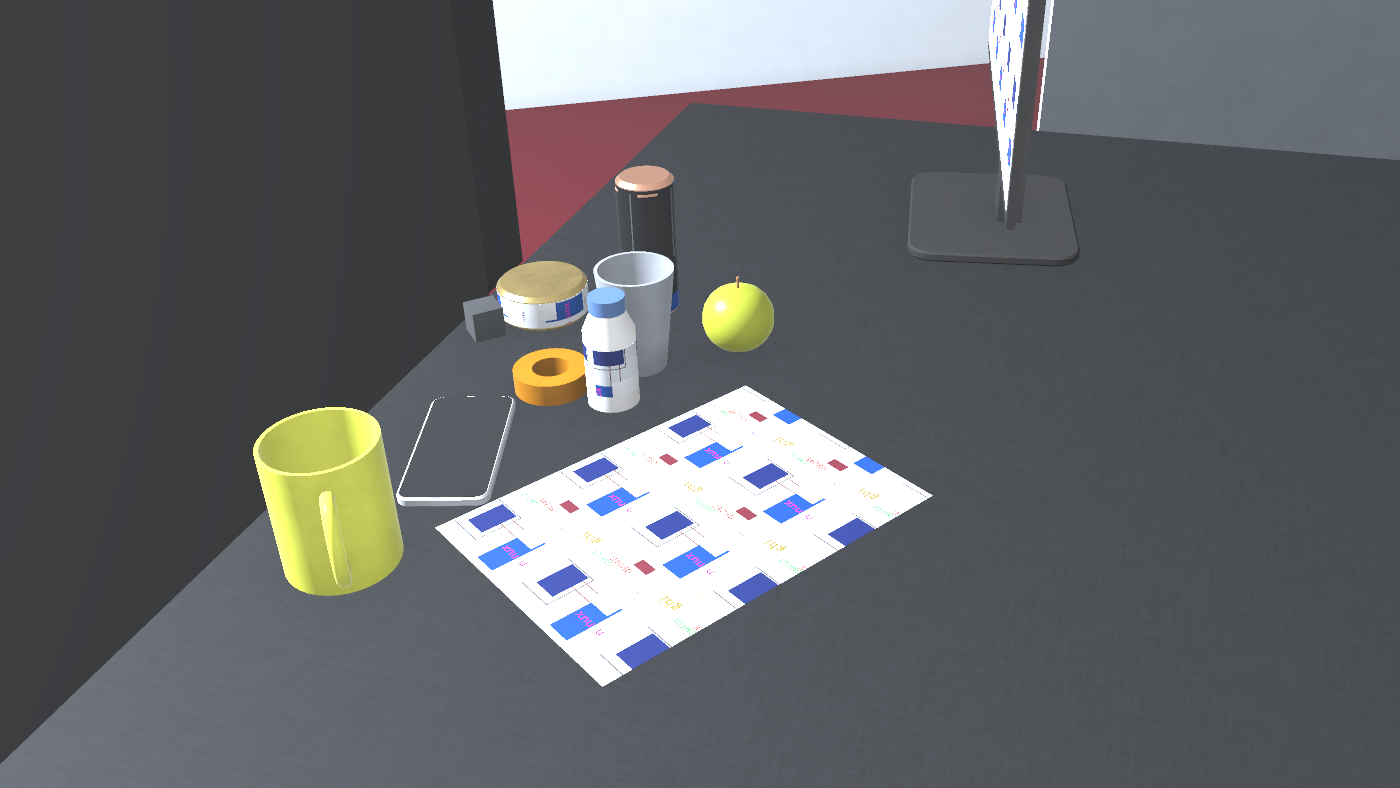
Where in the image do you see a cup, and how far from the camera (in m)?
(643, 301), 1.029 m

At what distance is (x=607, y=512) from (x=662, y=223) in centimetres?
31.6

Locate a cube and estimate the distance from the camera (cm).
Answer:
(484, 318), 112.9 cm

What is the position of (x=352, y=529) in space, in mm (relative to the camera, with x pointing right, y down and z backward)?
(-229, 89, -821)

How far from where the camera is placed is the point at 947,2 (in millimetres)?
3994

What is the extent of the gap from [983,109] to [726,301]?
114.11 inches

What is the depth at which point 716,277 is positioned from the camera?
123.6 cm

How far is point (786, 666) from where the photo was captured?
2.530ft

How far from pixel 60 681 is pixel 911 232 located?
0.969 m

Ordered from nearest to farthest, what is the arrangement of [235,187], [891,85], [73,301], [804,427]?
[804,427] < [73,301] < [235,187] < [891,85]

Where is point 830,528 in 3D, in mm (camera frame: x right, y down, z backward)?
(93, 96, -887)

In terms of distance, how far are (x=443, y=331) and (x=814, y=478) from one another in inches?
41.48

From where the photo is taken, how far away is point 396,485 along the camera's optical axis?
3.114ft

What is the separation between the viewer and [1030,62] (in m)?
0.979

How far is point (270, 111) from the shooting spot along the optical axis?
55.86 inches

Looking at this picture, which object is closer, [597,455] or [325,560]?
[325,560]

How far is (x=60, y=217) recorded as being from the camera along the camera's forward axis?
1.157 m

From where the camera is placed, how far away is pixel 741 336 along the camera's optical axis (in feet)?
3.527

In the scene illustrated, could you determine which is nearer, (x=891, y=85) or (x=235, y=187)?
(x=235, y=187)
